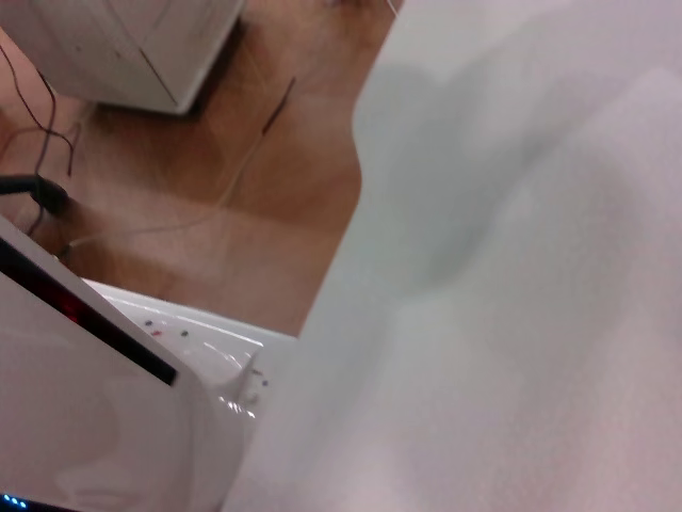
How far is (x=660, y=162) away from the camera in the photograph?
30.7 cm

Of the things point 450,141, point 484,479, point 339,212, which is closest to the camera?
point 484,479

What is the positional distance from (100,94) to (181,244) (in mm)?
451

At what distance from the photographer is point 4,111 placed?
1.580 meters

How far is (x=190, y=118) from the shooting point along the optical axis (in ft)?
4.549

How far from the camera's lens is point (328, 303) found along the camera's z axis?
30.0 centimetres

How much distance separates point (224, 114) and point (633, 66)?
113.9 cm

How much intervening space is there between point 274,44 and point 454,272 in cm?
125.5

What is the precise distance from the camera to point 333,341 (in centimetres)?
29.2

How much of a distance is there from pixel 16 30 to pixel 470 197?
1.324 meters

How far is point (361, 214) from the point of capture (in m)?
0.320

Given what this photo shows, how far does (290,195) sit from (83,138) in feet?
1.651

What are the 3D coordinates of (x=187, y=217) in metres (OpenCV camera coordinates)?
(-0.318, -0.083, 1.275)

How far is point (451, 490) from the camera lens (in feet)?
0.845

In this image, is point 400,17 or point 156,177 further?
point 156,177

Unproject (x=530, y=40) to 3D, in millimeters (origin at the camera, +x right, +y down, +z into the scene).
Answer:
(99, -119, 352)

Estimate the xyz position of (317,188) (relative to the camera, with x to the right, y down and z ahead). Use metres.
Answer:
(-0.060, -0.138, 1.253)

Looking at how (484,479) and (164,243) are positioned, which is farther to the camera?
(164,243)

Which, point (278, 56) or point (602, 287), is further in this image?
point (278, 56)

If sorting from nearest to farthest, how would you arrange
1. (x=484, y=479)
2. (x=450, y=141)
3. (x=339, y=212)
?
1. (x=484, y=479)
2. (x=450, y=141)
3. (x=339, y=212)

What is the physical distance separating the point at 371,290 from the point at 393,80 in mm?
126

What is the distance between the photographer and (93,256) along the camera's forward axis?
1.264 m

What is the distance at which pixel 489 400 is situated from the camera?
0.271m
